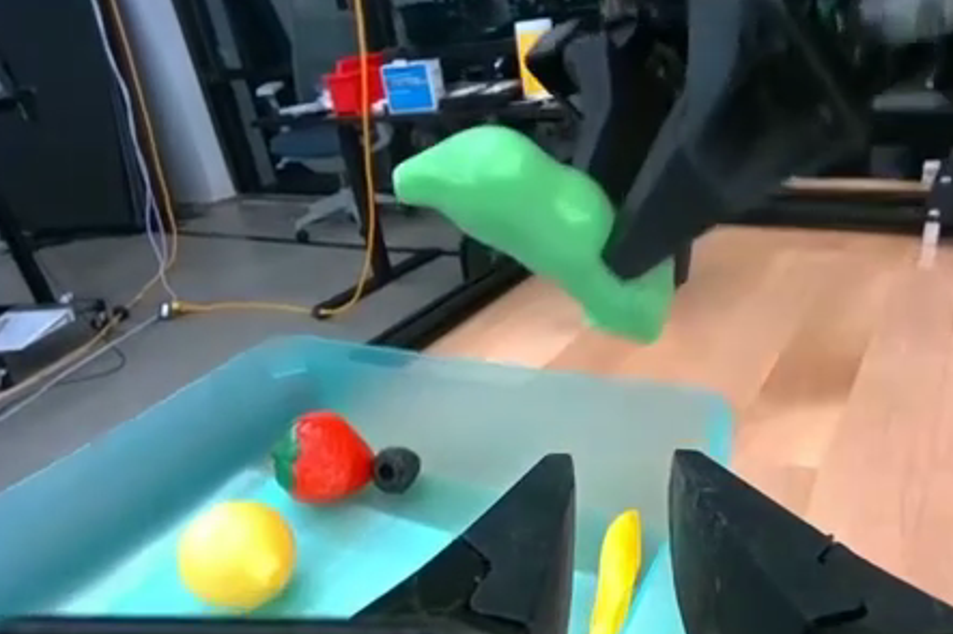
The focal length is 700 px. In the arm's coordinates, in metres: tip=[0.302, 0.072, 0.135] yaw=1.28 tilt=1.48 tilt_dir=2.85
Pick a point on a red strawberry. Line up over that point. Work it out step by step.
Red strawberry: at (323, 456)
Where the gripper would land: below the picture
Gap right in the picture ≈ -0.132 m
Gap up in the picture ≈ 0.191 m
Picture right, in the arm's axes = (cos(yaw), sin(yaw)) = (cos(1.28), sin(1.28)) = (0.287, 0.958)
Picture up, in the arm's axes = (-sin(yaw), cos(yaw)) = (-0.958, 0.287)
Move = gap right * picture right + gap up * picture up = -0.132 * (0.287, 0.958) + 0.191 * (-0.958, 0.287) = (-0.221, -0.072) m
New position = tip + move = (0.302, 0.072) + (-0.221, -0.072) = (0.081, 0.000) m
Length of the move = sqrt((-0.221)^2 + (-0.072)^2) = 0.232 m
Lined up before the move (within 0.02 m)? 0.232 >= 0.02, so no
